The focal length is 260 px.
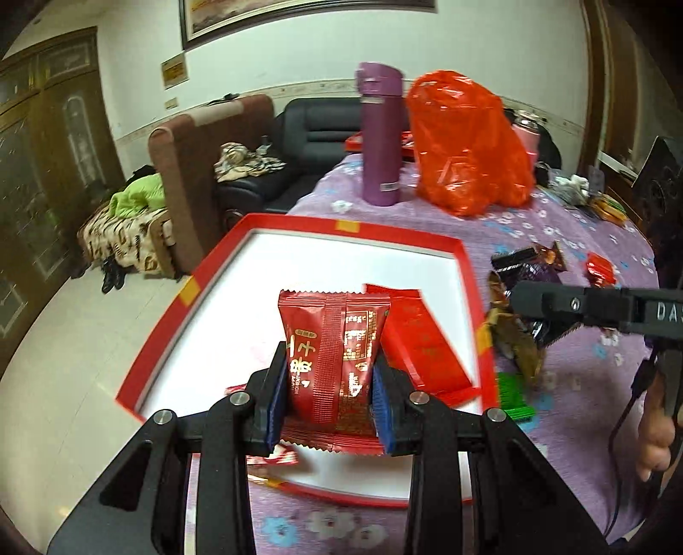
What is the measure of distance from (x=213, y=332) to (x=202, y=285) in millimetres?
54

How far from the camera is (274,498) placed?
115 millimetres

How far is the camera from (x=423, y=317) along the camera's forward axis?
20.4 centimetres

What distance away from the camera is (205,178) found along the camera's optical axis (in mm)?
1139

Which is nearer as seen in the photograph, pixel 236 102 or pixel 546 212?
pixel 546 212

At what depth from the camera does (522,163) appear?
347 millimetres

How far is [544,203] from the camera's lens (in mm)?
409

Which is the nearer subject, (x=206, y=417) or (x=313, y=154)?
(x=206, y=417)

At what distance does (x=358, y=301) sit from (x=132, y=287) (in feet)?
6.271

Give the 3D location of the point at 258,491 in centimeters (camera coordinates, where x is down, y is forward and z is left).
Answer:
(12.8, 11.7, 4.3)

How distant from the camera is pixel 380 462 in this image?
135mm

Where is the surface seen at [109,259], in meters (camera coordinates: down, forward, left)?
(-0.154, 1.501, 1.679)

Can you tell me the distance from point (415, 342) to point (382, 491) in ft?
0.362

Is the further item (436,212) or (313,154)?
(313,154)

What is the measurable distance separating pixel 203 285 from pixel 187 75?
236.8cm

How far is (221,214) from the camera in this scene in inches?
51.43

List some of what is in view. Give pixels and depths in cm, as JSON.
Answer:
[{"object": "flat red pack", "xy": [421, 342], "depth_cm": 18.5}, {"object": "red-rimmed tray", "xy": [442, 245], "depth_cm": 27.8}]

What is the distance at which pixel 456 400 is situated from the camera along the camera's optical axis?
151 millimetres
